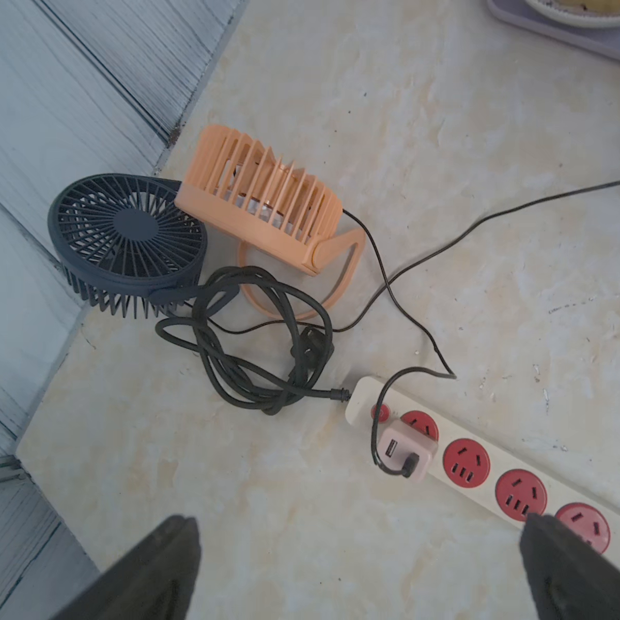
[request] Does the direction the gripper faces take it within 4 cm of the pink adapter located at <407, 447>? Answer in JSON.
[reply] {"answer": false}
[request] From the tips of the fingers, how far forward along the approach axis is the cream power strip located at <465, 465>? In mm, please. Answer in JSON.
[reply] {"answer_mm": 143}
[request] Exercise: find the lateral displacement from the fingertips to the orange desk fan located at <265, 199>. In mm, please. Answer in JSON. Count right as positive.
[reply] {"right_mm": -59}
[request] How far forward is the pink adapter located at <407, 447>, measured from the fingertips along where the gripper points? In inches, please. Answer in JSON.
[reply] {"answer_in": 5.0}
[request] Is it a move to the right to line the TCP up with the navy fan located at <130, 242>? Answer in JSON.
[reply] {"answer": false}
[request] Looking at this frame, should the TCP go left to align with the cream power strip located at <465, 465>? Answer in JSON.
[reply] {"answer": false}
